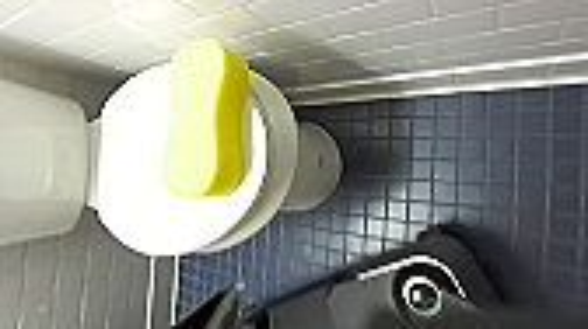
Q: How wide is the yellow sponge where the fingers would close on it? (Unit: cm) Roughly is fine.
A: Something like 10 cm.
Q: How long is the yellow sponge physically? (Unit: cm) Roughly is fine.
A: close to 23 cm
Q: If I'm looking through this camera, how far away is the toilet? (Unit: cm) Roughly is fine.
A: It's about 70 cm away.
